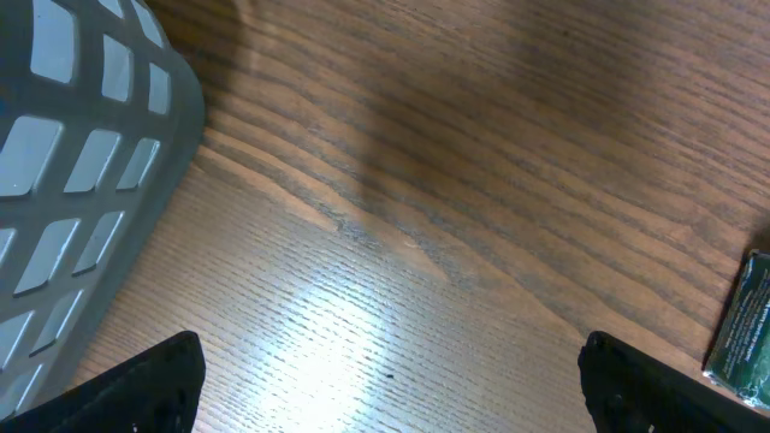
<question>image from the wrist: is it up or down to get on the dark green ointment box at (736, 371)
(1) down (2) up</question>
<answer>1</answer>
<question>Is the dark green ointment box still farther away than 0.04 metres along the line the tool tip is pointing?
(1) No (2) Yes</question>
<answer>2</answer>
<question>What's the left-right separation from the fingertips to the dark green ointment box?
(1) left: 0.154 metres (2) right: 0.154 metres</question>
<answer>2</answer>
